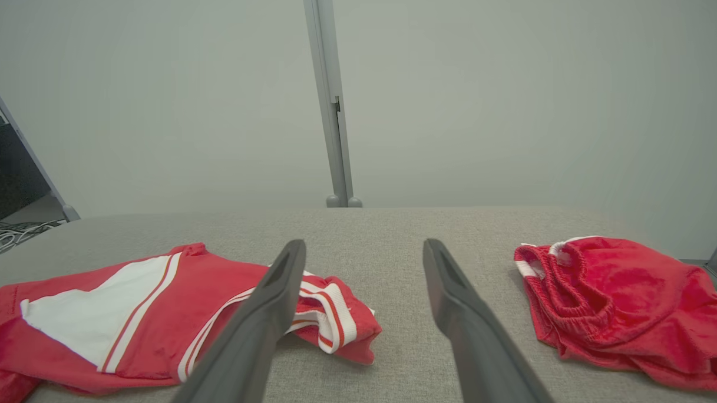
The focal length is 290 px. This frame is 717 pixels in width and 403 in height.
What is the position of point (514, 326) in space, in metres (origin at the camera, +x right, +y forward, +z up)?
(0.139, 0.249, -0.111)

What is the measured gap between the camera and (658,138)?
2.069 feet

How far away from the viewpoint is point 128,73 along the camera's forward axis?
766mm

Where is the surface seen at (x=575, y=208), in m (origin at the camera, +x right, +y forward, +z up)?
(0.341, 0.451, -0.010)

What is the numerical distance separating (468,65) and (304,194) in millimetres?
530

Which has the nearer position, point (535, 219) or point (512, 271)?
point (512, 271)

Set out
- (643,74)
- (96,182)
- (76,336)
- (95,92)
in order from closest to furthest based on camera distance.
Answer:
(76,336), (643,74), (95,92), (96,182)

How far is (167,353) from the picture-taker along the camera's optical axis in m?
0.23

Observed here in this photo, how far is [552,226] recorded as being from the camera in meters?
0.40

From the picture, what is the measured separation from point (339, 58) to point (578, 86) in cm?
51.7

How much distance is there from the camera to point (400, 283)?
307 mm

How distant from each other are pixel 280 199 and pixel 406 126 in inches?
16.90

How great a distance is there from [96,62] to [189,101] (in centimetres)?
26.8

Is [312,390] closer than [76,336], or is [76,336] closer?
[312,390]

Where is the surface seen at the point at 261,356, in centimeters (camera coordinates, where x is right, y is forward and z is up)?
(-2.3, 6.5, -3.6)

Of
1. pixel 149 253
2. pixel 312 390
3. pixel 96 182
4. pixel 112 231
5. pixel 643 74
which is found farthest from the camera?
pixel 96 182

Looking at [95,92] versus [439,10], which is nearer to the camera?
[439,10]

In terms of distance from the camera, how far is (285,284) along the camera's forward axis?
0.269ft

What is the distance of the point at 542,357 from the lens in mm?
223

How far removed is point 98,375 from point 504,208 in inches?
20.47

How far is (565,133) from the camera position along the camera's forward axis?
66.0 cm

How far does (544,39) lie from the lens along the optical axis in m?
0.59

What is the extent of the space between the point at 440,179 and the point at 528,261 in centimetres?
48.0
